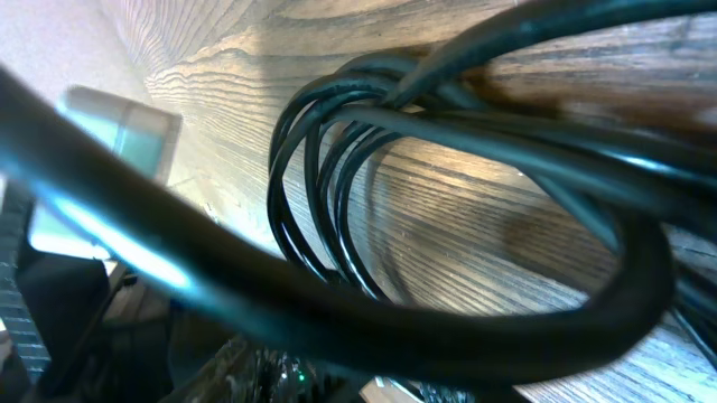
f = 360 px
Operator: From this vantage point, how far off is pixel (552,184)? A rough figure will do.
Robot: Depth: 7 centimeters.
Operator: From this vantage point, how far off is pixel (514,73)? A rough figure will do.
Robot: Depth: 7 centimeters.
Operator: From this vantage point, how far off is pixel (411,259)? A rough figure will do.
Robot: Depth: 14 centimeters.
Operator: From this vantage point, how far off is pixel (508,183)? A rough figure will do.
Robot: Depth: 8 centimeters.
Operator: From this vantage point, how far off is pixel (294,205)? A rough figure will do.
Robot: Depth: 22 centimeters.
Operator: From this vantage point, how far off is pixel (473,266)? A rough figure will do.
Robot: Depth: 11 centimeters.
